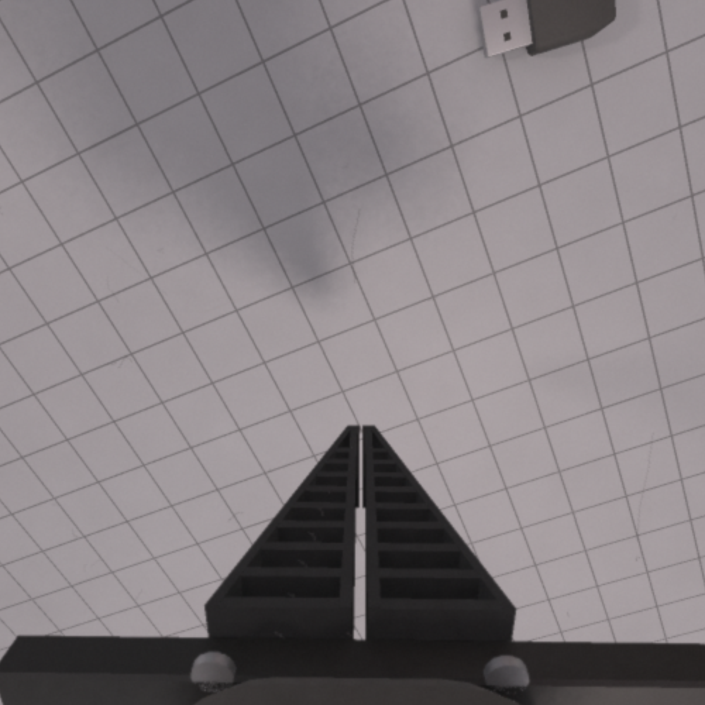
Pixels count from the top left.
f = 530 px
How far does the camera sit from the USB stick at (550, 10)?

133 millimeters

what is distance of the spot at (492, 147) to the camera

156 millimeters

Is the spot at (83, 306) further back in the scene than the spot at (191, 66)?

yes

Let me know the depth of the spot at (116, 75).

151 millimeters

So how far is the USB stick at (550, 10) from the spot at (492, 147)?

35 millimeters

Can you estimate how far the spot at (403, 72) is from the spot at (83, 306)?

127 millimeters

